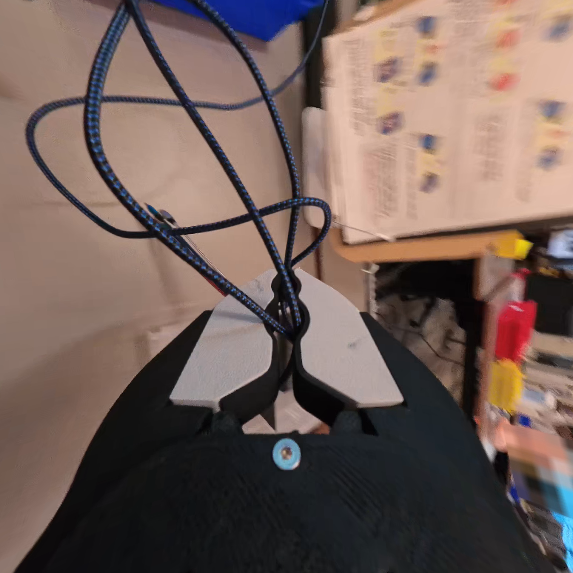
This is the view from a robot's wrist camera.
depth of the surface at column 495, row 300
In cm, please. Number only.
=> 133.1
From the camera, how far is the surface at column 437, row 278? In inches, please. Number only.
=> 70.9
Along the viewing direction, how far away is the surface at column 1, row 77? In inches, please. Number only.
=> 8.9
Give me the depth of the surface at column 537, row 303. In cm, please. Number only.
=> 193.2
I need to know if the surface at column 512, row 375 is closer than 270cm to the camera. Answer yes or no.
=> yes
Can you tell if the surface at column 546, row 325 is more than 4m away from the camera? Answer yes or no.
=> no
